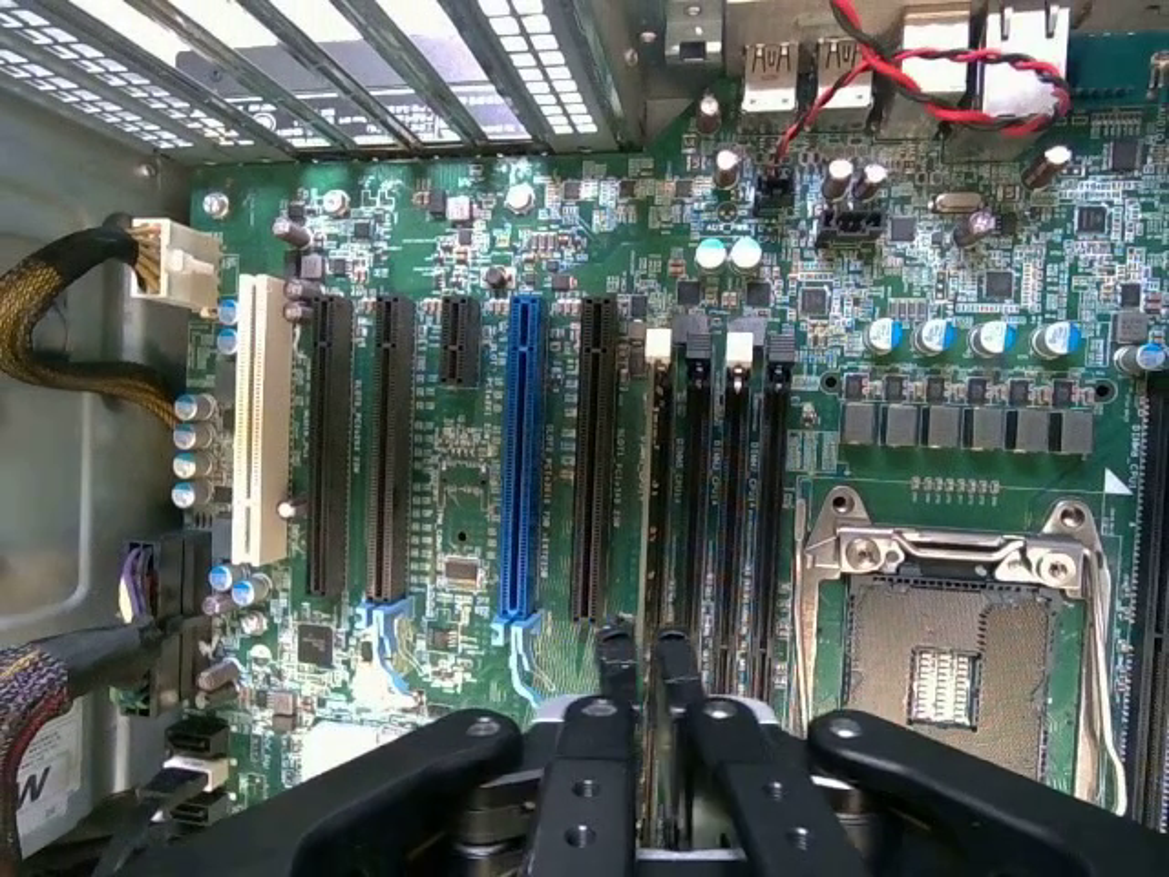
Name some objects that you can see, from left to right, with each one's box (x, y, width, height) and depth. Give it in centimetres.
- black yellow cable bundle: [0, 225, 175, 203], 16.2 cm
- white slot connector: [132, 217, 89, 94], 21.1 cm
- silver capacitor: [172, 422, 44, 29], 22.3 cm
- silver capacitor: [172, 451, 42, 30], 22.2 cm
- green motherboard: [192, 102, 977, 707], 18.6 cm
- silver capacitor: [195, 658, 46, 34], 22.3 cm
- white slot connector: [230, 274, 64, 291], 21.0 cm
- silver capacitor: [272, 217, 40, 31], 21.1 cm
- black PCIe slot: [305, 296, 48, 300], 21.1 cm
- black PCIe slot: [367, 296, 48, 305], 20.7 cm
- blue PCIe slot: [499, 296, 45, 327], 20.2 cm
- black PCIe slot: [572, 296, 47, 327], 19.9 cm
- black PCIe slot: [645, 362, 29, 274], 19.9 cm
- black PCIe slot: [674, 336, 38, 305], 19.5 cm
- black PCIe slot: [712, 365, 39, 327], 19.3 cm
- silver capacitor: [712, 148, 30, 42], 18.5 cm
- black PCIe slot: [749, 362, 42, 341], 19.4 cm
- silver capacitor: [822, 159, 33, 42], 18.4 cm
- silver capacitor: [953, 210, 44, 38], 17.5 cm

